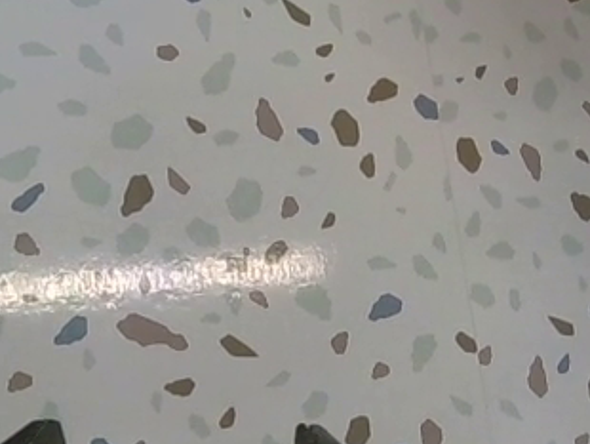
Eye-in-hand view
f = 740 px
### Depth of the spot at pixel (535, 332) from the viewer? A rough figure will do. Reply in plain English.
About 39 cm.

### Depth of the spot at pixel (505, 212) from the viewer? A rough figure will do. Reply in plain English.
About 40 cm.

### Depth of the spot at pixel (282, 124) from the viewer? A rough figure will do. Reply in plain English.
About 36 cm.

### Depth of the spot at pixel (495, 366) from the viewer? A rough figure will do. Reply in plain English.
About 38 cm.

### Depth of the spot at pixel (149, 214) from the viewer? A rough figure will do. Reply in plain English.
About 32 cm.

### Depth of the spot at pixel (495, 181) from the viewer? A rough figure will do. Reply in plain English.
About 40 cm.

### From the camera, how far is the spot at pixel (59, 174)? A rough figure will do. Reply in plain English.
Somewhere near 31 cm.

### Report the point-to-point distance between the spot at pixel (282, 124) and the spot at pixel (495, 366). A rough figure will do. Reply in plain English.
Just about 16 cm.

